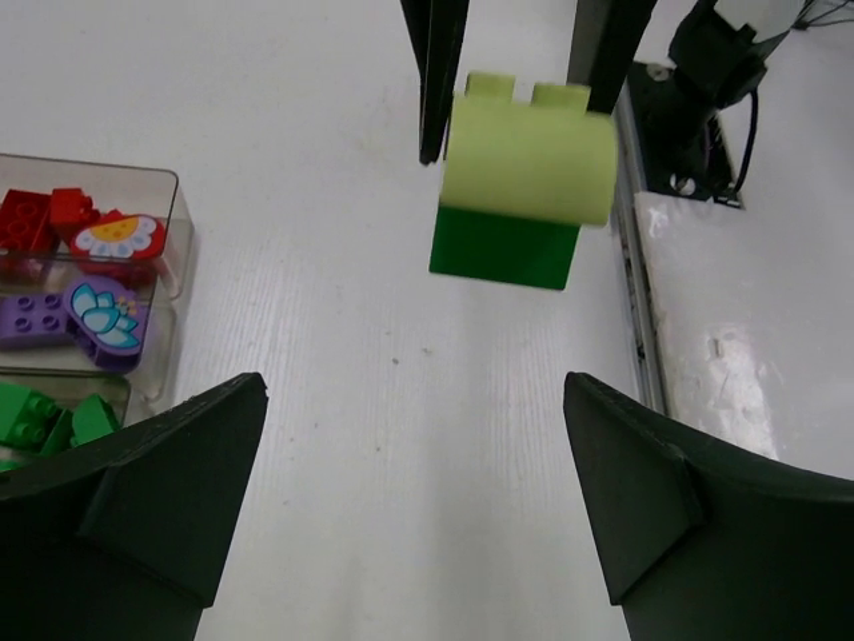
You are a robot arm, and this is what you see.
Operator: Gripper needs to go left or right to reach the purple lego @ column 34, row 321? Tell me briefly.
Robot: To center on the purple lego @ column 34, row 321, the arm must translate left.
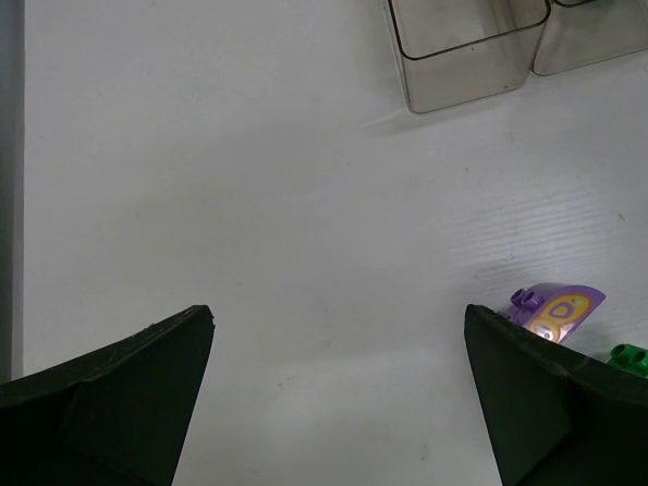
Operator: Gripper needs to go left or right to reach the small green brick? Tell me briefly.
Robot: To center on the small green brick, the arm must translate right.
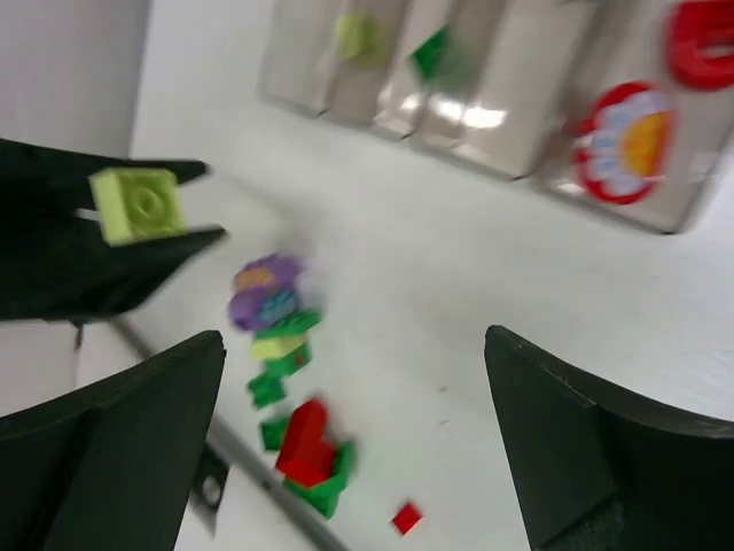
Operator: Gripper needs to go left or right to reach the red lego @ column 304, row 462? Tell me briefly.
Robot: To center on the red lego @ column 304, row 462, the arm must translate left.
